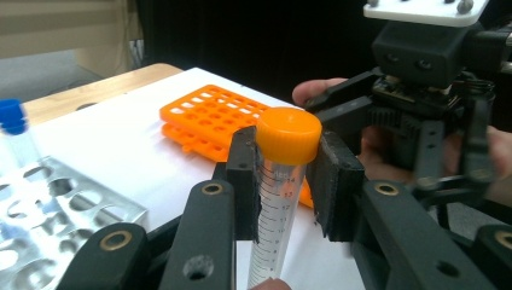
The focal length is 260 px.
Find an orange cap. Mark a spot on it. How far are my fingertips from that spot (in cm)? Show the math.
Where the fingertips would meet: at (279, 149), depth ≈ 11.2 cm
Orange cap: at (289, 128), depth ≈ 9.1 cm
Ahead = object depth − fingertip depth = 9.1 − 11.2 = -2.1 cm
Right of the fingertips ≈ 0.2 cm
Down from the fingertips ≈ -0.8 cm
Distance = √(ahead² + right² + down²) = √((-2.1)² + 0.2² + (-0.8)²) = 2.3 cm
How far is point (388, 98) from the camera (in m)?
0.18
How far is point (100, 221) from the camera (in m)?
0.17
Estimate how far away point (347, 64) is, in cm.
100.4
